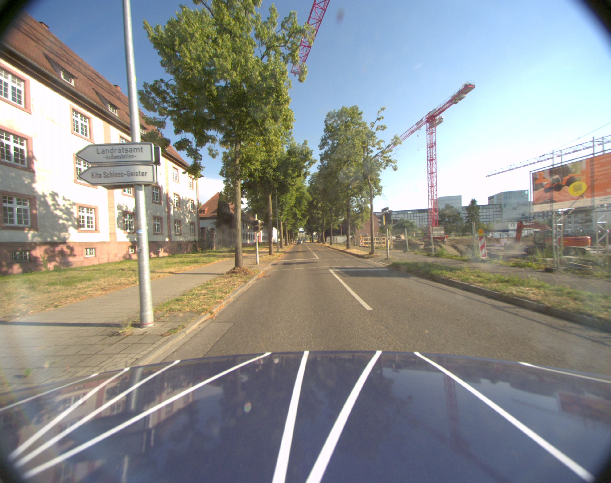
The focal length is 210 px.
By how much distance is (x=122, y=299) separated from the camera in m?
6.48

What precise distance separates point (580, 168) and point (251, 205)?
28.3 meters

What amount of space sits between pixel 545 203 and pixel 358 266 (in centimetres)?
906

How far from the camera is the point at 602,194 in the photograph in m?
8.16

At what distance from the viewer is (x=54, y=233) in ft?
43.2

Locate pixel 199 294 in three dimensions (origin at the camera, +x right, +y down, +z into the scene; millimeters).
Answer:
(-3371, 1588, 6741)

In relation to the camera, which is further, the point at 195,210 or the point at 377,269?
the point at 195,210

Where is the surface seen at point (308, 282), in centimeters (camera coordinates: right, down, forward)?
(9, 152, 848)

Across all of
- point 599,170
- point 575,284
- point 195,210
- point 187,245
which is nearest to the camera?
point 575,284

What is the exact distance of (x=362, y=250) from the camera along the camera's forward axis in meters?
22.7

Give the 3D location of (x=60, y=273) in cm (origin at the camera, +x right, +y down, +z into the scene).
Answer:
(-1237, 150, 1080)

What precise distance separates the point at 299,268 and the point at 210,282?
5.50 metres

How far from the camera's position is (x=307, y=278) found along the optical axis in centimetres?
972

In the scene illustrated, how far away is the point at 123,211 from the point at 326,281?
19.7m

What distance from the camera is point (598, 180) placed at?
27.1ft

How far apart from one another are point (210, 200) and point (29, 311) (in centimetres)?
5171

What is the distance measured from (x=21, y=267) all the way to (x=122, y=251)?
6571 mm

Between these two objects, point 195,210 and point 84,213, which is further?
point 195,210

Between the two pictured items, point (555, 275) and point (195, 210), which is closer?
point (555, 275)

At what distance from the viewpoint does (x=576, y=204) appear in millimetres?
8927

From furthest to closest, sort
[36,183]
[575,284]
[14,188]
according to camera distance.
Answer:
[36,183]
[14,188]
[575,284]

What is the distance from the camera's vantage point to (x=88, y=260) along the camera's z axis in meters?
15.2

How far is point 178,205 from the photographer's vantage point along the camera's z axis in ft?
87.6
